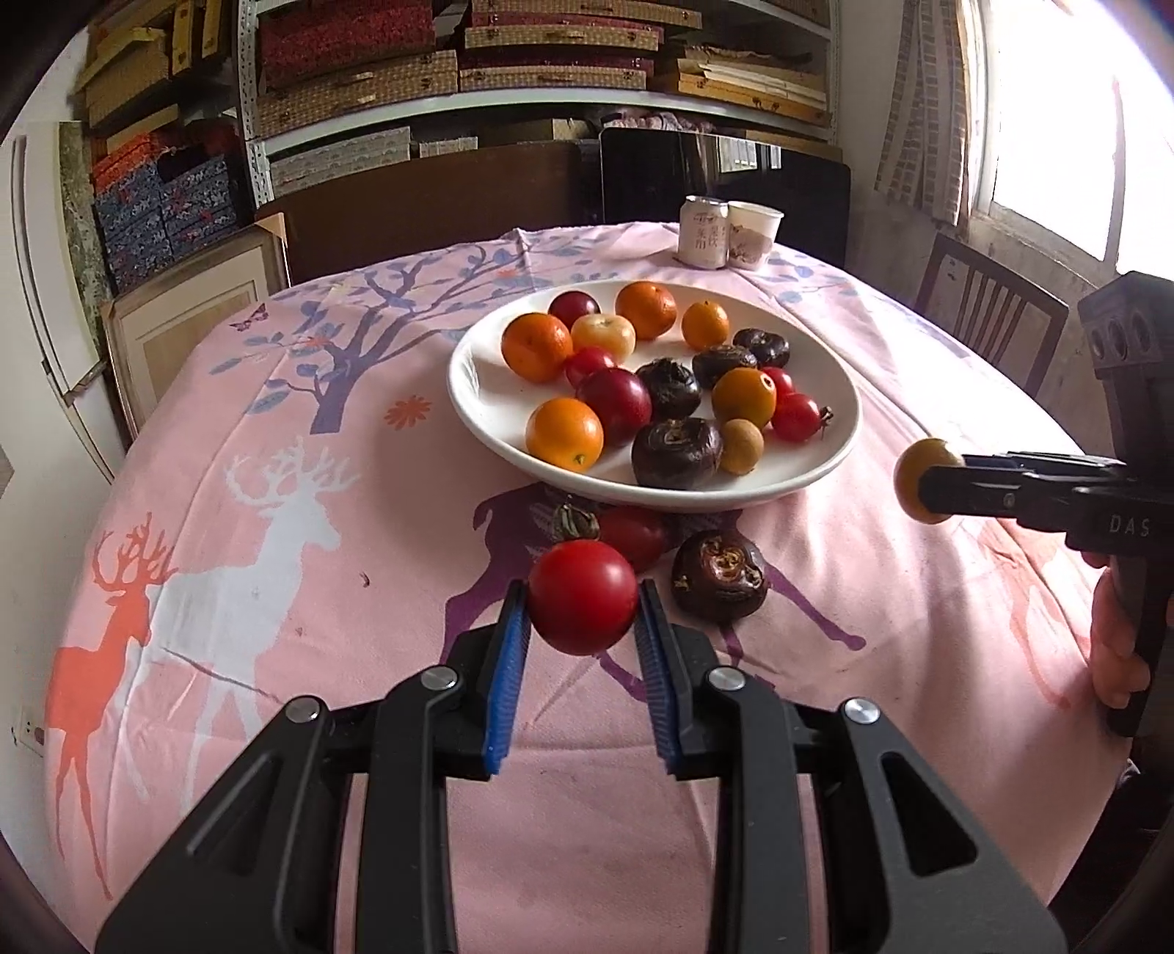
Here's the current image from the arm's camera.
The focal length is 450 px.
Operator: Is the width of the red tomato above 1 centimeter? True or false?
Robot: true
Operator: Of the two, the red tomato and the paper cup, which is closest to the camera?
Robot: the red tomato
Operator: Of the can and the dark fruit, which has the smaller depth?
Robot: the dark fruit
